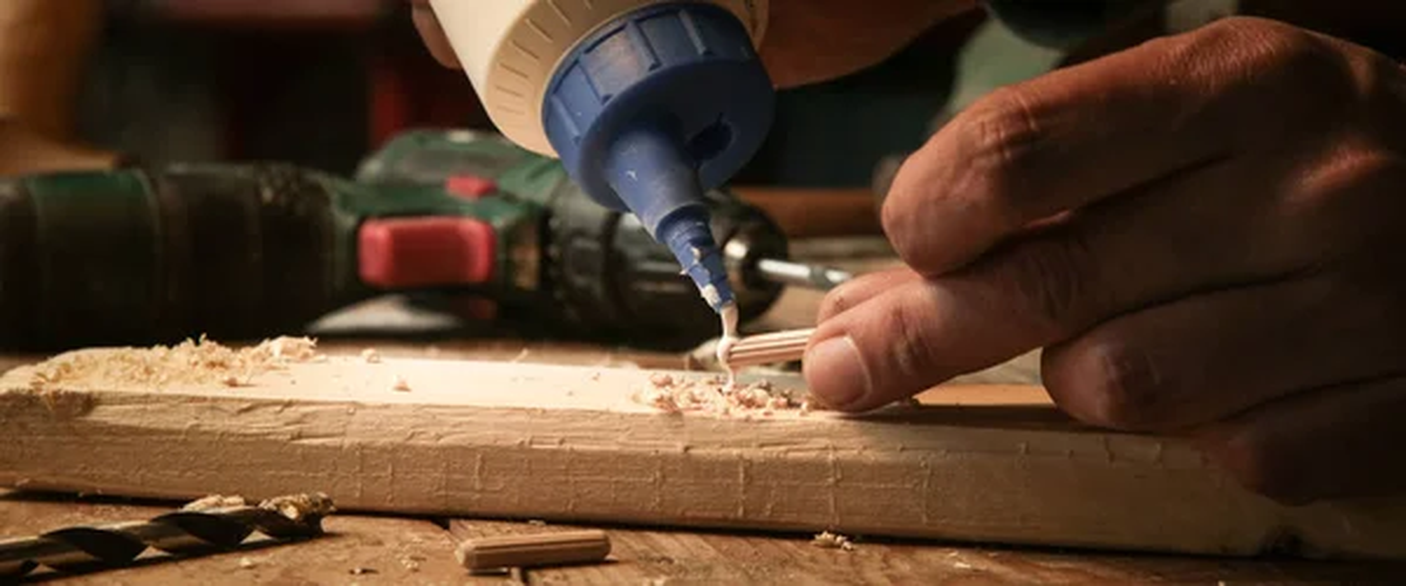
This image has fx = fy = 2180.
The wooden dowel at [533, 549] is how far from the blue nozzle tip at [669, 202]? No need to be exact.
I'd say 8 centimetres.
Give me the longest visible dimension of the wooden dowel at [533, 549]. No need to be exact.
It measures roughly 3 centimetres.
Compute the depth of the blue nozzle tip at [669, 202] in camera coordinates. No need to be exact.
It's 48 centimetres away.
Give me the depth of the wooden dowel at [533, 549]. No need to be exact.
Looks like 45 centimetres.
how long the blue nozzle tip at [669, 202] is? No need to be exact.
It measures roughly 4 centimetres.
